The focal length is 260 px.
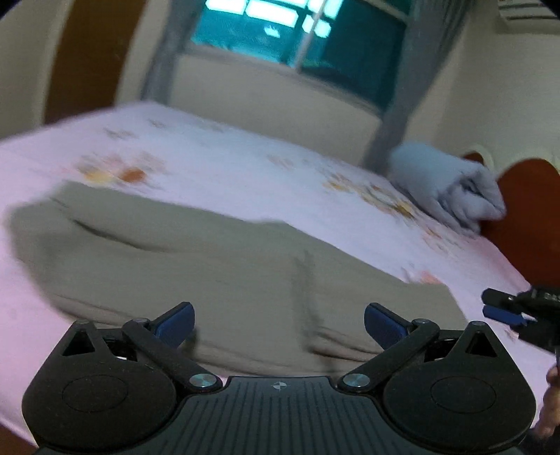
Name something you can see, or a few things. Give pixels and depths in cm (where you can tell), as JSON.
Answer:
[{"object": "window", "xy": [300, 31]}, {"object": "pink floral bed sheet", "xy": [217, 164], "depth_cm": 61.1}, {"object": "rolled grey-blue blanket", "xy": [445, 182], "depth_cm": 92.9}, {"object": "red-brown headboard", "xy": [525, 217]}]

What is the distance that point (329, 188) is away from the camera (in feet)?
2.46

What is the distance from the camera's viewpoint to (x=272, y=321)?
0.761ft

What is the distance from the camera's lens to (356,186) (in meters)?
0.94

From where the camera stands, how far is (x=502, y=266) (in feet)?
2.82

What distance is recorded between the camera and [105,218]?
0.24m

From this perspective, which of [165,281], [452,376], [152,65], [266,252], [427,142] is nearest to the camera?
[452,376]

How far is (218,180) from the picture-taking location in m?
0.52

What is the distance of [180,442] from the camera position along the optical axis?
4.0 centimetres

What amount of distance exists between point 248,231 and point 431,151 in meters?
1.20

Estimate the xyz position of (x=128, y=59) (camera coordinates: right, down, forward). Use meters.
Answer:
(-1.089, -1.325, 1.289)

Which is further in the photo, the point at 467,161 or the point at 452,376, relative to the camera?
the point at 467,161

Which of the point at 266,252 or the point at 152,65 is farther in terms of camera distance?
the point at 152,65

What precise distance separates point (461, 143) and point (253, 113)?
151.8cm

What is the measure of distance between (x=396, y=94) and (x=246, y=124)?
3.716 ft

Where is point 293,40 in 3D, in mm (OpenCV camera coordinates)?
(98, -1481, 1483)

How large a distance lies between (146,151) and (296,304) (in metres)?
0.52

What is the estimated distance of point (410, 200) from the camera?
3.883 feet
